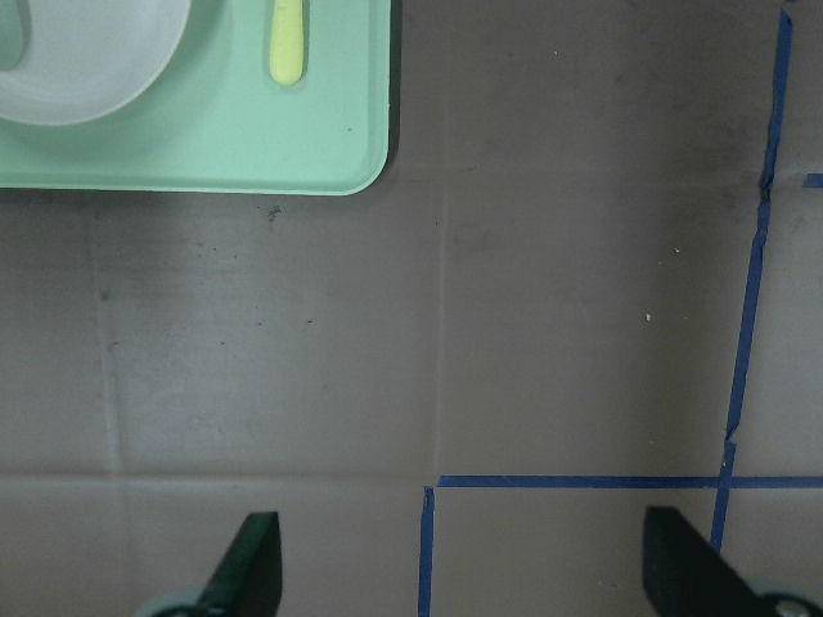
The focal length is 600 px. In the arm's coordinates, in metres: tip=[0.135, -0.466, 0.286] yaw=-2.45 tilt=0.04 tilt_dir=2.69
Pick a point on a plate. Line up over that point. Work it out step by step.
Plate: pixel (77, 66)
Spot straight below the gripper: (424, 328)
Offset right in the image ≈ -0.229 m
Offset up in the image ≈ 0.189 m
Image right, in the arm's axes = (cos(yaw), sin(yaw)) = (cos(-2.45), sin(-2.45)) = (-0.770, -0.638)
Image up, in the arm's axes = (-sin(yaw), cos(yaw)) = (0.638, -0.770)
Move = offset right * image right + offset up * image up = -0.229 * (-0.770, -0.638) + 0.189 * (0.638, -0.770) = (0.297, 0.001) m
Goal = tip + move = (0.135, -0.466) + (0.297, 0.001) = (0.432, -0.465) m
Distance to move = sqrt(0.297^2 + 0.001^2) = 0.297 m
Already lined up (within 0.02 m)? 0.297 >= 0.02, so no
